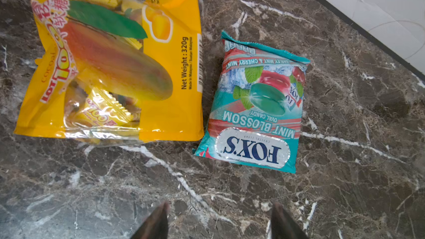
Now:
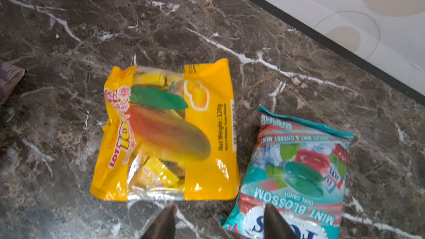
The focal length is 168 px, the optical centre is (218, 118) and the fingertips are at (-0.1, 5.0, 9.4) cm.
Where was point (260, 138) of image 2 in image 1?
[225, 64]
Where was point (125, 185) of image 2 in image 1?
[61, 119]
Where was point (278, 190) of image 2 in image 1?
[245, 111]
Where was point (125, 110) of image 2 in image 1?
[61, 26]
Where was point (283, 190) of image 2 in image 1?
[250, 110]
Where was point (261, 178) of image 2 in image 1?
[228, 102]
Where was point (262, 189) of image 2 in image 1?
[230, 112]
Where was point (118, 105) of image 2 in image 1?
[51, 20]
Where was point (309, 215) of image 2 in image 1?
[274, 132]
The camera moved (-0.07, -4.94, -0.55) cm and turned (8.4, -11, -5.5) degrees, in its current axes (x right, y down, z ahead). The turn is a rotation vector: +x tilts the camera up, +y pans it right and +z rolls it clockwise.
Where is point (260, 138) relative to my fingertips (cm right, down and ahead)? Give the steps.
In image 1: (225, 64)
Lens distortion: small, but non-square pixels can throw off triangulation
Depth by eye ~ 20.1 cm
Right of the camera = (x - centre x) * depth / focal length = (260 - 218) * 20.1 / 168 = 5.0 cm
Down from the camera = (y - centre y) * depth / focal length = (138 - 118) * 20.1 / 168 = 2.4 cm
Offset = (right, down, depth) - fingertips = (5.0, 2.4, 20.1) - (-0.1, 5.0, 9.4) = (5.1, -2.6, 10.7) cm
Would closing now pinch that exact spot? no
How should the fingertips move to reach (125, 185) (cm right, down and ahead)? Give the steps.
In image 1: (61, 119)
Lens distortion: small
Without the rotation = (61, 119) rotated by (-8.4, 11, 5.5) degrees = (112, 130)
Parallax in y = 130 - 185 = -55 px
Pixels from centre = 130 - 118 = 12 px
Depth = (focal length * move down - pixels from centre * move ahead) / parallax = (168 * (-4.94) - 12 * (-0.55)) / (-55) = (-829.92 - (-6.6)) / (-55) = -823.32 / (-55) = 15.0 cm
Right of the camera ~ -8.4 cm
Down from the camera ~ 5.7 cm
Offset = (right, down, depth) - fingertips = (-8.4, 5.7, 15.0) - (-0.1, 5.0, 9.4) = (-8.3, 0.7, 5.6) cm
Would closing now pinch that exact spot? no
